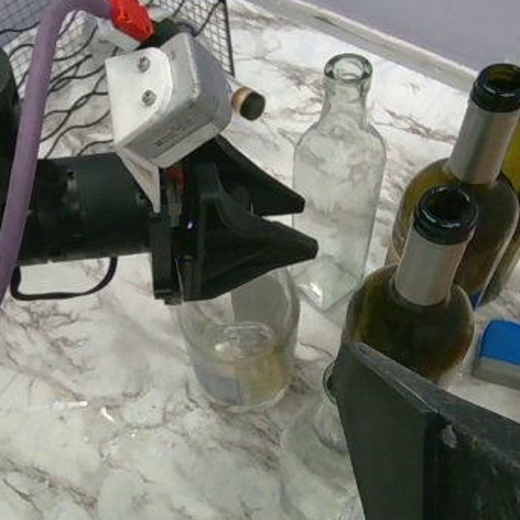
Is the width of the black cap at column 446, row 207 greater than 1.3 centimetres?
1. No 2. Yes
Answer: 2. Yes
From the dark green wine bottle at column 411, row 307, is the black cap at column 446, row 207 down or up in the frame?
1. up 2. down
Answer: 1. up
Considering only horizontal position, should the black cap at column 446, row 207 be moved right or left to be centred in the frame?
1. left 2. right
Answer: 1. left
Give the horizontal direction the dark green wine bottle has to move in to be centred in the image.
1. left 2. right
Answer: 1. left
